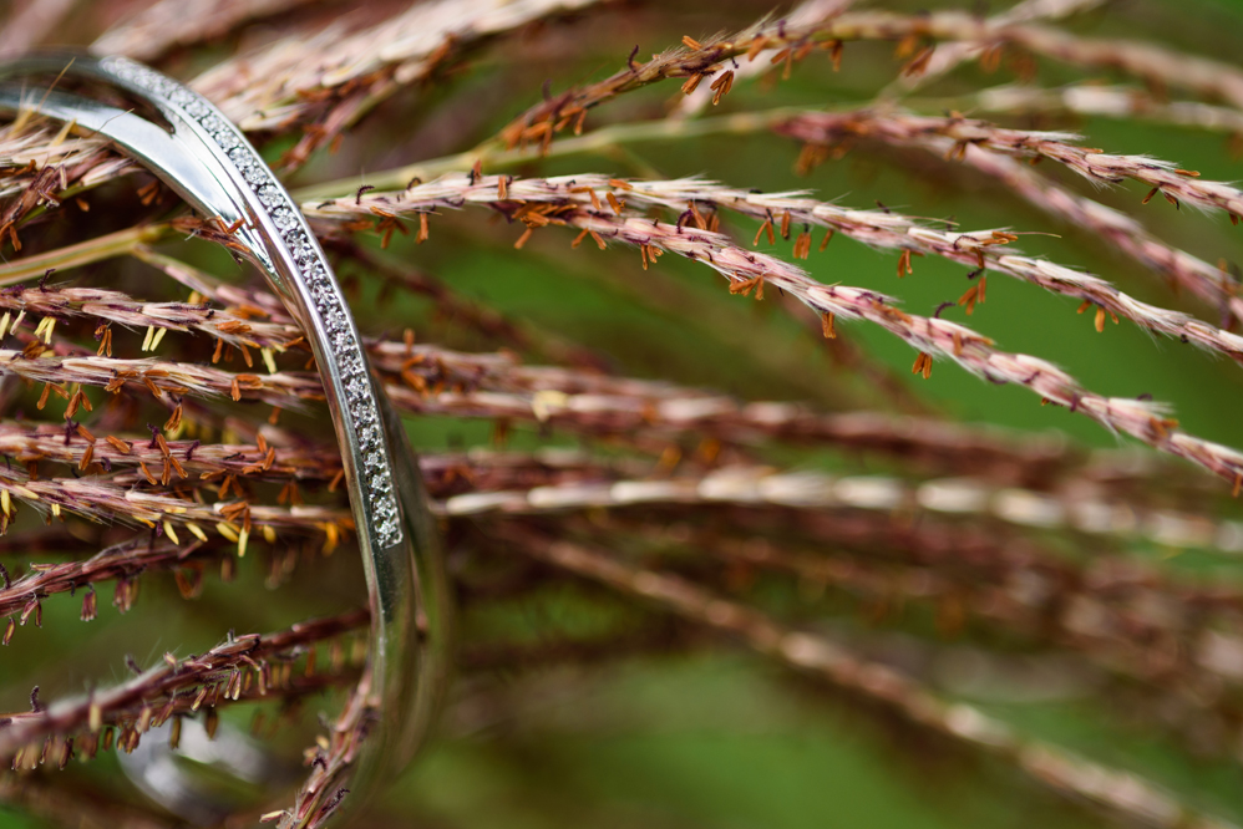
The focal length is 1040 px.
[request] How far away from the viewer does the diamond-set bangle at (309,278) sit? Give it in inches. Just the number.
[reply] 3.2
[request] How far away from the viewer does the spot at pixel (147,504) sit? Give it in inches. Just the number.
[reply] 3.3
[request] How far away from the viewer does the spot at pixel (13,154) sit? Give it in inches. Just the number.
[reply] 3.4
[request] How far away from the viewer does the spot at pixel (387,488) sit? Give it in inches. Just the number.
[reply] 3.3
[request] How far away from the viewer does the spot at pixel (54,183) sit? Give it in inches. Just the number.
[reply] 3.4
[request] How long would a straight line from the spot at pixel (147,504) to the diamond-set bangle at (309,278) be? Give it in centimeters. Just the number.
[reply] 2.3
